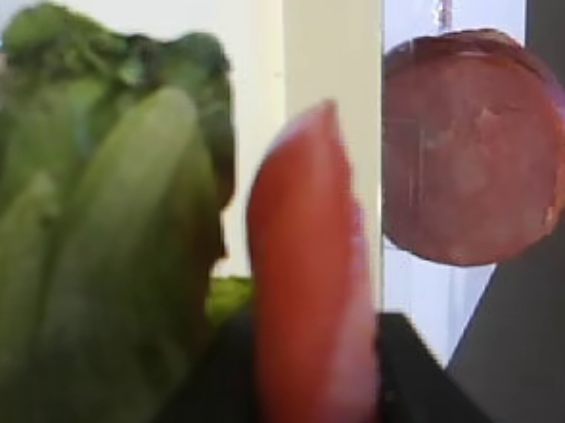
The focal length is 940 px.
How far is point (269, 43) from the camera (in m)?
0.234
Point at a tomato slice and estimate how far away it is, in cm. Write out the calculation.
Location: (318, 378)
Opposite edges: (259, 387), (378, 383)
Size in pixels = √((378 − 259)² + (387 − 383)²) = 119 px
Real size ≈ 1.2 cm
Depth = focal length × real size ÷ size in pixels = 940 × 1.2 ÷ 119 = 9.5 cm
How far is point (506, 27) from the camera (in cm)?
59.0
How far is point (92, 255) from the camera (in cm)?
10.7
